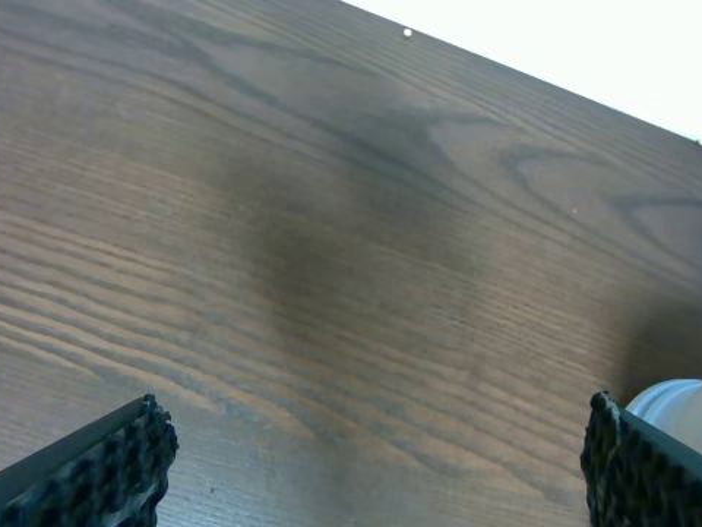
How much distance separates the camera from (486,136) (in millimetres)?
396

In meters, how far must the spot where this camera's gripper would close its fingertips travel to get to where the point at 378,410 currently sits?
0.223

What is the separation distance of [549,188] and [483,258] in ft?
0.309

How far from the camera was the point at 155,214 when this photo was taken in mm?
329

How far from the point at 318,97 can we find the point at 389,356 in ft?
0.690

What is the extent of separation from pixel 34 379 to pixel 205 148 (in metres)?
0.181

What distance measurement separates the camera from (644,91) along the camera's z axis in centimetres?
40.9

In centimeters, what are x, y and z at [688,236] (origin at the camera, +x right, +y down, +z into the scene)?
(29.9, -2.4, 39.8)

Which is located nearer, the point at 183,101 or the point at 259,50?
the point at 183,101

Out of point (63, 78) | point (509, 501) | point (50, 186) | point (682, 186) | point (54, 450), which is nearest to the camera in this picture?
point (54, 450)

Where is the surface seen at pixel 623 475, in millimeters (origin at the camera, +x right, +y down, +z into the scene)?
(48, 37, 80)

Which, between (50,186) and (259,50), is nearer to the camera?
(50,186)

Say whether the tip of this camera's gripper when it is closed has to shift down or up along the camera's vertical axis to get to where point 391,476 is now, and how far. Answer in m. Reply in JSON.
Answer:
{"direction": "down", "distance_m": 0.100}

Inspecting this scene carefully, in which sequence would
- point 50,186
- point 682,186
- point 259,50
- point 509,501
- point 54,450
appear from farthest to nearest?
point 682,186
point 259,50
point 50,186
point 509,501
point 54,450

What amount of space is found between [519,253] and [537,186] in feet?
0.217

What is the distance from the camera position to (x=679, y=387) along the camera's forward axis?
0.317 m

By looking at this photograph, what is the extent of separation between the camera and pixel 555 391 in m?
0.332

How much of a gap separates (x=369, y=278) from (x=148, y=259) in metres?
0.147

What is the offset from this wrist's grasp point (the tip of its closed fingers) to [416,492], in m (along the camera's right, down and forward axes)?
(0.036, 0.111, 0.201)

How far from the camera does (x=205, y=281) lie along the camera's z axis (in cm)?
31.9

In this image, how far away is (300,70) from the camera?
1.268 feet

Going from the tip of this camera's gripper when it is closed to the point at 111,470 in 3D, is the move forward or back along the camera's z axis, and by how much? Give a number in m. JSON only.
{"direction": "back", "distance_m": 0.017}

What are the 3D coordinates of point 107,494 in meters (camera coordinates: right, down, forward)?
(-0.038, 0.036, 0.077)

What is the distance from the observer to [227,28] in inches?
15.28

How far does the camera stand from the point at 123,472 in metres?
0.081

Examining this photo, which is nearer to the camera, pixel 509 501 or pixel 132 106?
pixel 509 501

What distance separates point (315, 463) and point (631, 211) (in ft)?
1.087
